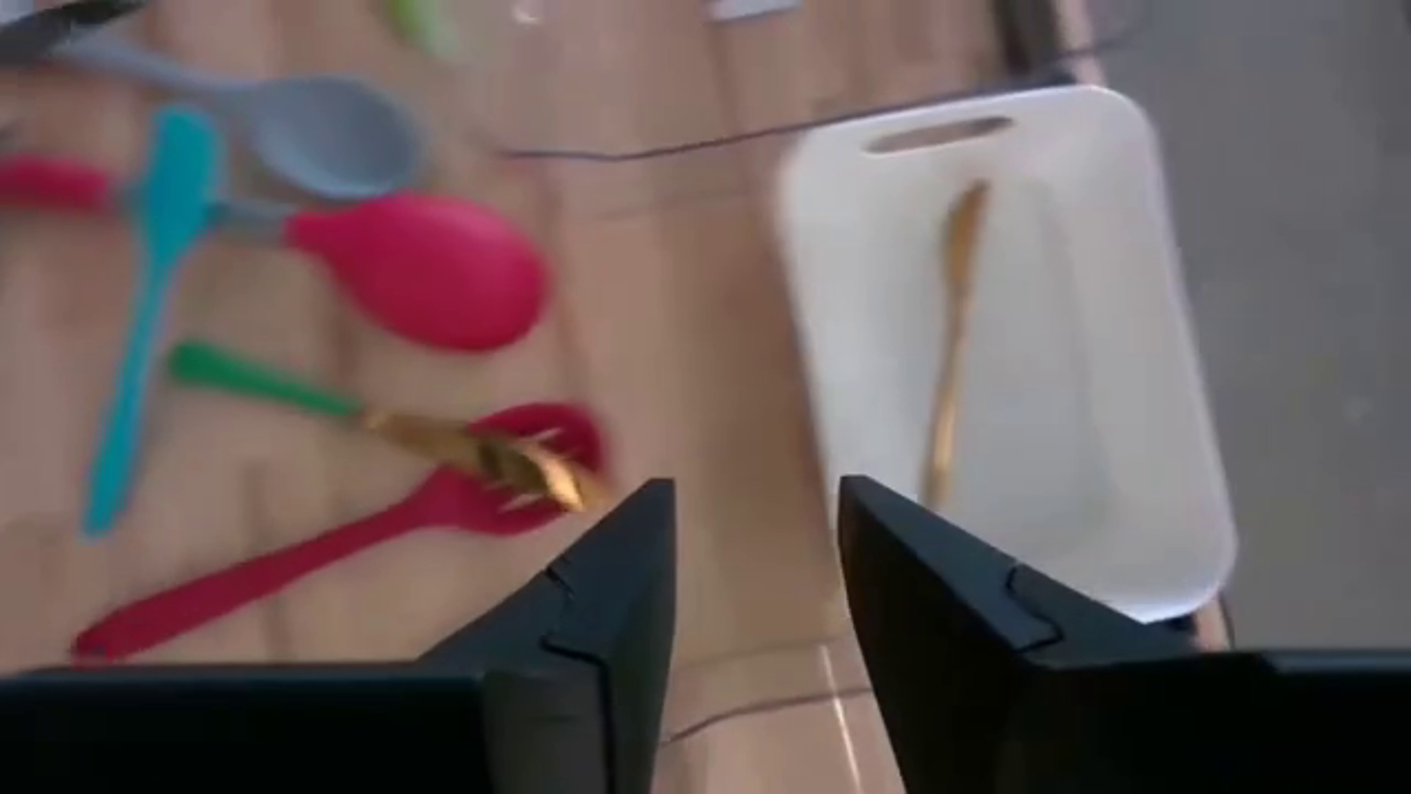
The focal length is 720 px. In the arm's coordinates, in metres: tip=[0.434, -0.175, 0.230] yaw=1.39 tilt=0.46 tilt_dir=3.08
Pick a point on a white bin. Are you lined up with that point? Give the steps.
White bin: pixel (1125, 331)
Going straight down, the gripper lands at: (752, 479)
Error right in the picture ~ 0.157 m
Error up in the picture ~ 0.063 m
Picture right, in the arm's axes = (cos(yaw), sin(yaw)) = (cos(1.39), sin(1.39)) = (0.180, 0.984)
Picture up, in the arm's axes = (-sin(yaw), cos(yaw)) = (-0.984, 0.180)
Move = error right * picture right + error up * picture up = 0.157 * (0.180, 0.984) + 0.063 * (-0.984, 0.180) = (-0.034, 0.166) m
Goal = tip + move = (0.434, -0.175) + (-0.034, 0.166) = (0.400, -0.009) m
Distance to move = sqrt((-0.034)**2 + 0.166**2) = 0.169 m
Lined up (within 0.02 m)? 0.169 >= 0.02, so no
